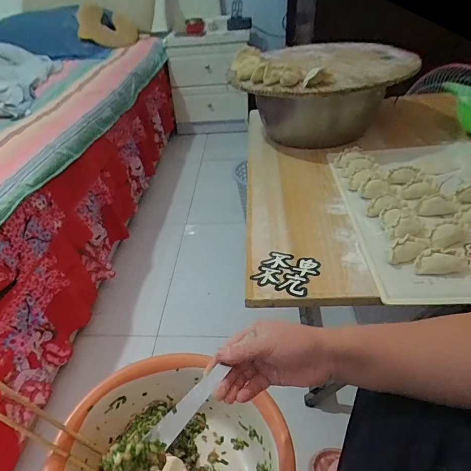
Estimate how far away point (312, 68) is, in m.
0.660
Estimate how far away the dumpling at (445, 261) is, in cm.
43.4
